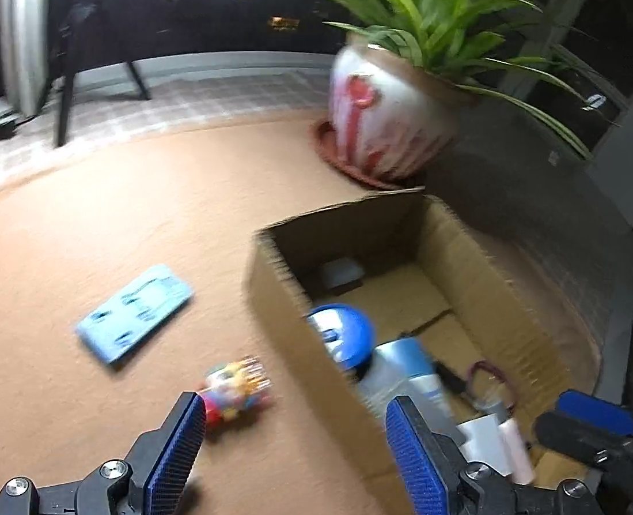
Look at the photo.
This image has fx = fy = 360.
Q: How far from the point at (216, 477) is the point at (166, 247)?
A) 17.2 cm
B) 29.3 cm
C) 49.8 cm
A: A
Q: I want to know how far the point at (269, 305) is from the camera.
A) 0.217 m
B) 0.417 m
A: A
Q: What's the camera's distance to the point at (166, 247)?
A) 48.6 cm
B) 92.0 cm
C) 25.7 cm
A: C
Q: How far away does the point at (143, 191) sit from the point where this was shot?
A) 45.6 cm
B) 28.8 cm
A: B
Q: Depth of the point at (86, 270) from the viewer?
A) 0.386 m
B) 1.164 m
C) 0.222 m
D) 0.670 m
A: C
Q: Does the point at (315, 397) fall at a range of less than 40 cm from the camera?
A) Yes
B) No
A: A
